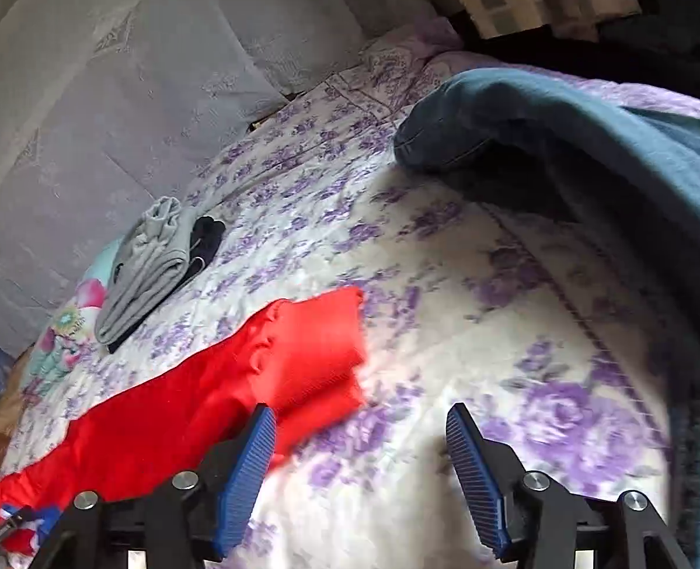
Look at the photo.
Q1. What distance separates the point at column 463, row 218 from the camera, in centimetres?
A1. Roughly 23.4 centimetres

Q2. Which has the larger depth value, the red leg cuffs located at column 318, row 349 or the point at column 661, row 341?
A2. The red leg cuffs located at column 318, row 349

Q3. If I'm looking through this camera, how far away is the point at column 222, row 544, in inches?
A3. Roughly 2.2 inches

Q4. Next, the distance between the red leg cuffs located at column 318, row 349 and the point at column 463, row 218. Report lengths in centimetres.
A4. Roughly 13.6 centimetres

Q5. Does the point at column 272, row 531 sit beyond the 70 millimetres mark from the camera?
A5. Yes

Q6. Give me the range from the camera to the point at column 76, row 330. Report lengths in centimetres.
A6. Roughly 62.6 centimetres

